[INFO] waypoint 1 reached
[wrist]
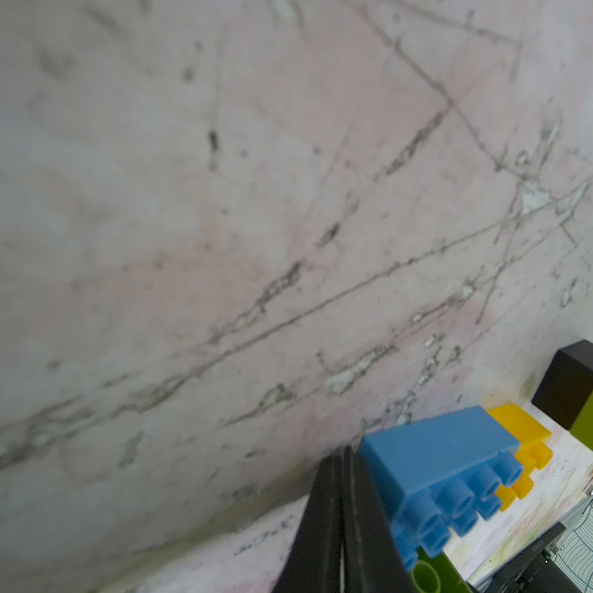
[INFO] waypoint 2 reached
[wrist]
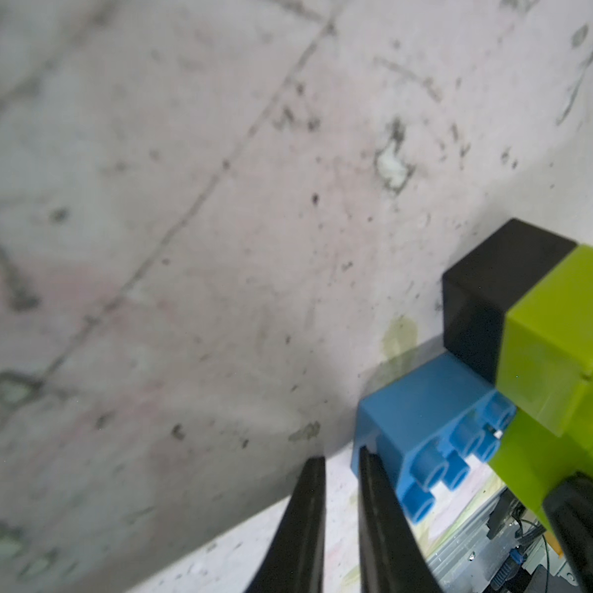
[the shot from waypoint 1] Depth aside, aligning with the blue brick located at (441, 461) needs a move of 29 millimeters right and 2 millimeters up.
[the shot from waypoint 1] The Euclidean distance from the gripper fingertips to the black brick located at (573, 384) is 122 millimeters.
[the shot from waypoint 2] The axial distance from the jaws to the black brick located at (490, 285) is 14 millimeters.
